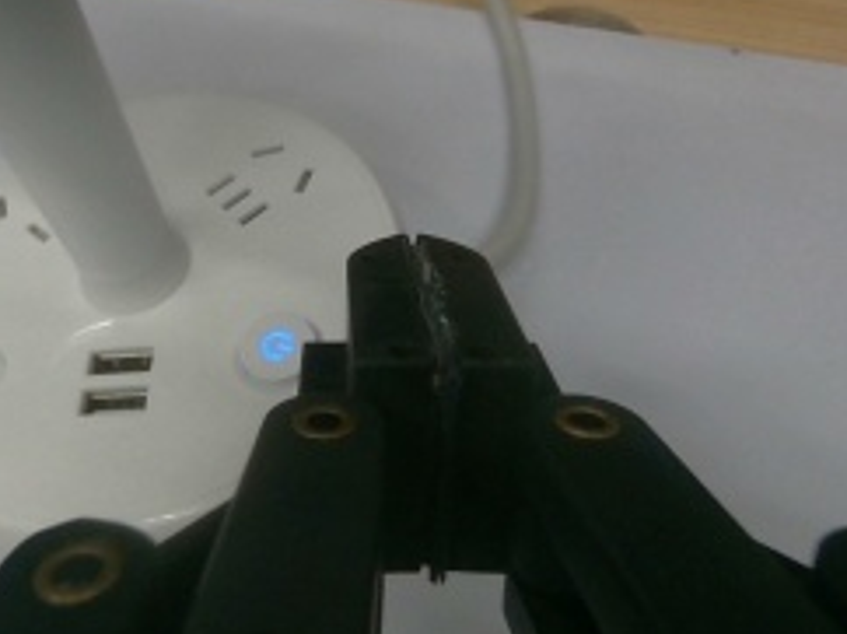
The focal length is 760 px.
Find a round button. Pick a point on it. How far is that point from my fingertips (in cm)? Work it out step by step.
Where the fingertips would meet: pixel (395, 306), depth ≈ 11.2 cm
Round button: pixel (278, 338), depth ≈ 15.0 cm
Forward = object depth − fingertip depth = 15.0 − 11.2 = 3.8 cm
Right of the fingertips ≈ -2.0 cm
Down from the fingertips ≈ 0.8 cm
Total distance = √(forward² + right² + down²) = √(3.8² + (-2.0)² + 0.8²) = 4.4 cm
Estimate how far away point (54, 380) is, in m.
0.15
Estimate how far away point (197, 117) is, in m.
0.19
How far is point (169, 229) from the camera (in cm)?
15.8
